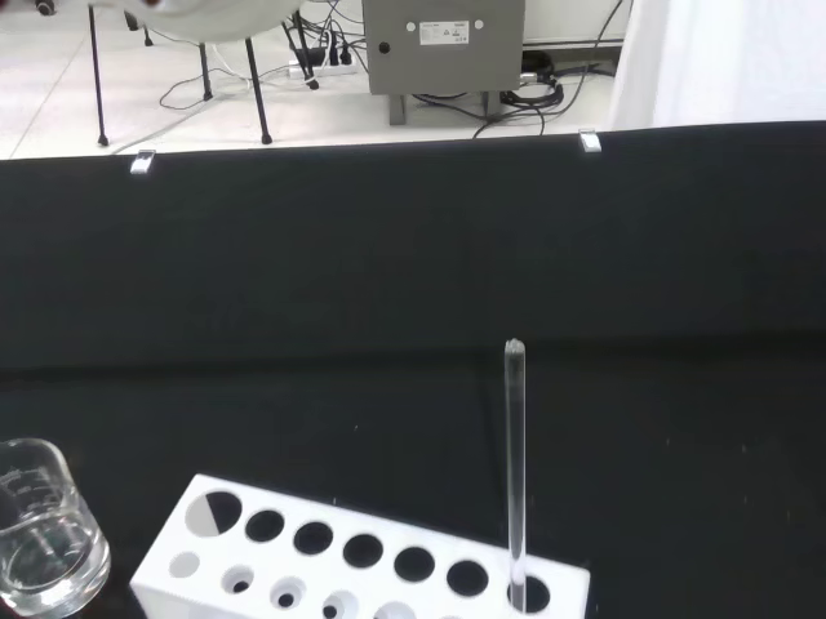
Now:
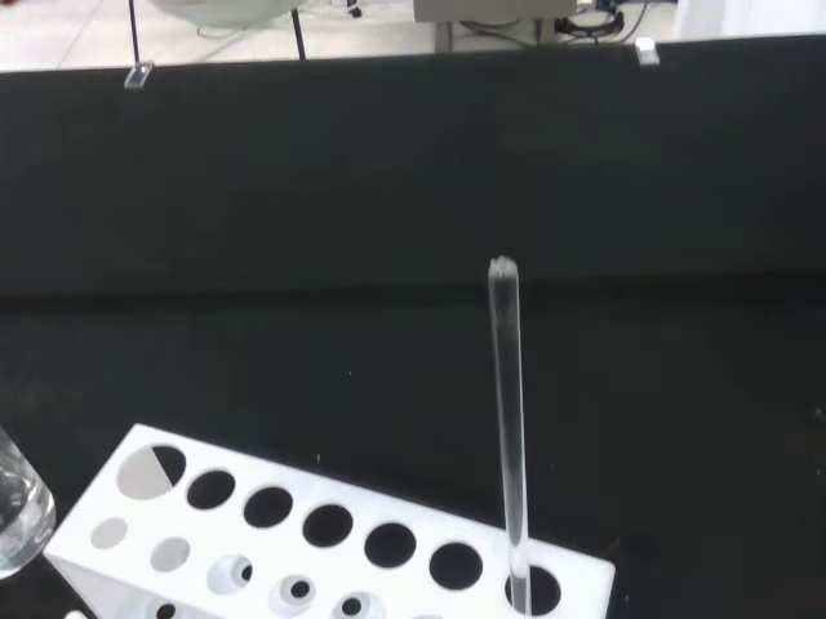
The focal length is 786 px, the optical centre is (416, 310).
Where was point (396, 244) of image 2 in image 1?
[387, 314]
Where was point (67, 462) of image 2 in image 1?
[118, 512]
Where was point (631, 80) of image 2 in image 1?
[579, 168]
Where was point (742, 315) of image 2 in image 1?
[680, 370]
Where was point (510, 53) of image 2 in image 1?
[471, 141]
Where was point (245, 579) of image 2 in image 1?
[301, 596]
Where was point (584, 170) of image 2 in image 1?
[543, 248]
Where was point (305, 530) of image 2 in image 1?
[345, 555]
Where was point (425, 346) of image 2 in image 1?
[418, 402]
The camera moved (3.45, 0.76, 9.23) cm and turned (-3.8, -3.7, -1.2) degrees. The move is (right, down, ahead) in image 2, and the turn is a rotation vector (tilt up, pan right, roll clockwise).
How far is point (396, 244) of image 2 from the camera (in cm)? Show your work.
In image 1: (387, 314)
Lens distortion: small
Without the rotation = (387, 314) rotated by (3.8, 3.7, 1.2) degrees = (438, 262)
Shift in x = 438 - 396 = 42 px
Pixels from centre = 438 - 416 = 22 px
Depth = (focal length · move right - pixels from centre · move ahead) / shift = (786 · 3.45 - 22 · 9.23) / 42 = (2711.7 - 203.06) / 42 = 2508.64 / 42 = 59.7 cm
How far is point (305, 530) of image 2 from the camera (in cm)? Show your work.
In image 1: (345, 555)
Lens distortion: small
Without the rotation = (345, 555) rotated by (3.8, 3.7, 1.2) degrees = (392, 497)
Shift in x = 392 - 305 = 87 px
Pixels from centre = 392 - 416 = -24 px
Depth = (focal length · move right - pixels from centre · move ahead) / shift = (786 · 3.45 - (-24) · 9.23) / 87 = (2711.7 - (-221.52)) / 87 = 2933.22 / 87 = 33.7 cm
